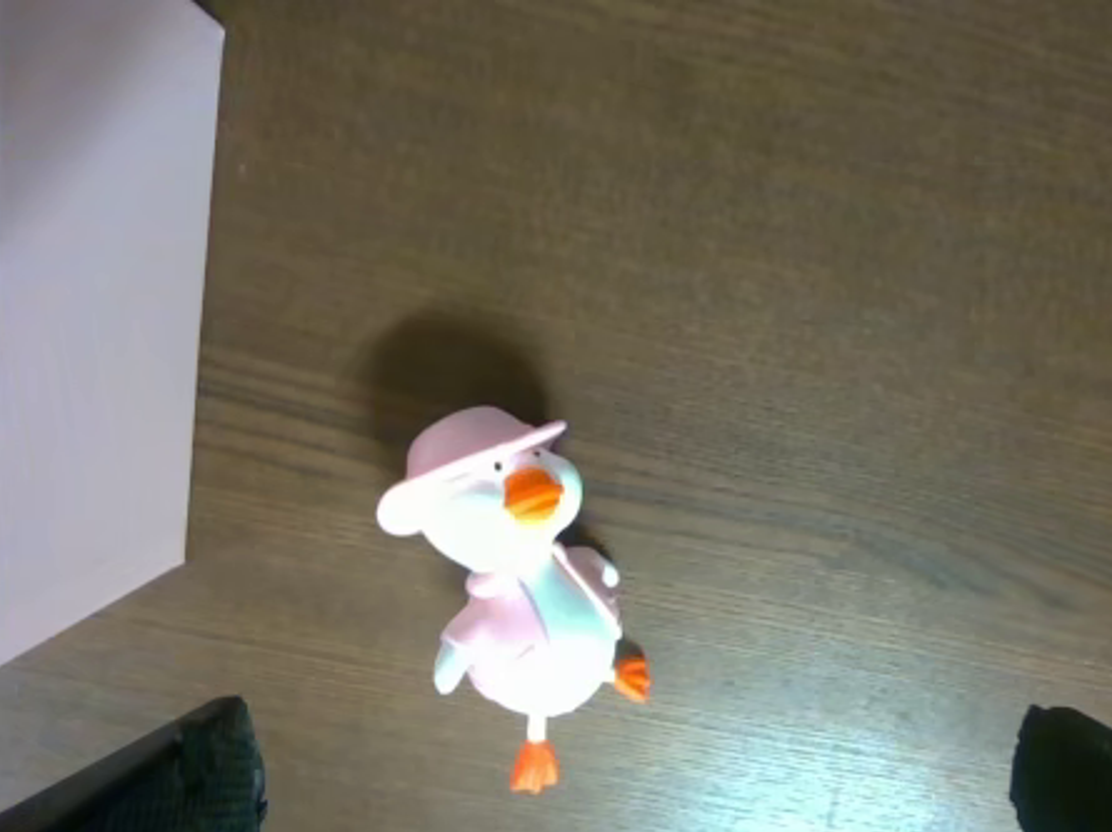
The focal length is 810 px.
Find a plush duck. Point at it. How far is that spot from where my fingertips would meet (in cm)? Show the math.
Where the fingertips would meet: pixel (645, 744), depth ≈ 9.5 cm
Plush duck: pixel (486, 495), depth ≈ 24.8 cm
Forward = object depth - fingertip depth = 24.8 - 9.5 = 15.3 cm
Right of the fingertips ≈ -4.9 cm
Down from the fingertips ≈ -2.0 cm
Distance = √(forward² + right² + down²) = √(15.3² + (-4.9)² + (-2.0)²) = 16.2 cm
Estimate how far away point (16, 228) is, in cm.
18.3
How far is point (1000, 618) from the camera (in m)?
0.32
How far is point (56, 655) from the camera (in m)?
0.29
